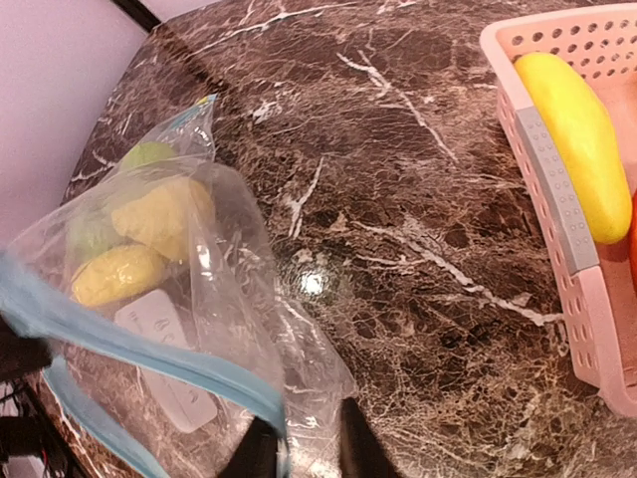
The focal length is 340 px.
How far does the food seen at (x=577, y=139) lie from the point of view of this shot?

12.9 cm

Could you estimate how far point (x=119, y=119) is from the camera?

46.4 cm

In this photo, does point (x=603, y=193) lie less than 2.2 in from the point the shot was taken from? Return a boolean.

false

